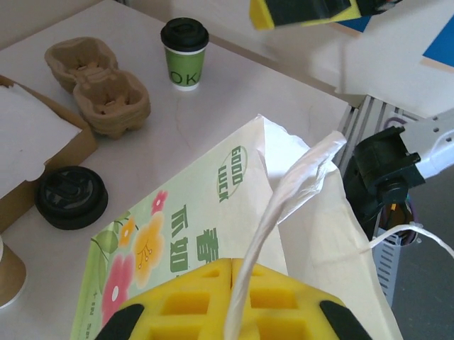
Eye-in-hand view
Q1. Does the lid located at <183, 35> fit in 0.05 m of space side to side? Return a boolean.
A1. false

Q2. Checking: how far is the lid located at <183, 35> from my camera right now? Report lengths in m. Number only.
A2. 0.495

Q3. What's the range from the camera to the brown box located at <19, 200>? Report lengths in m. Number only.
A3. 0.378

